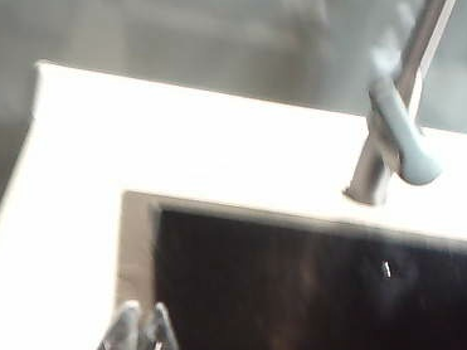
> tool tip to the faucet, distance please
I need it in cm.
43.6
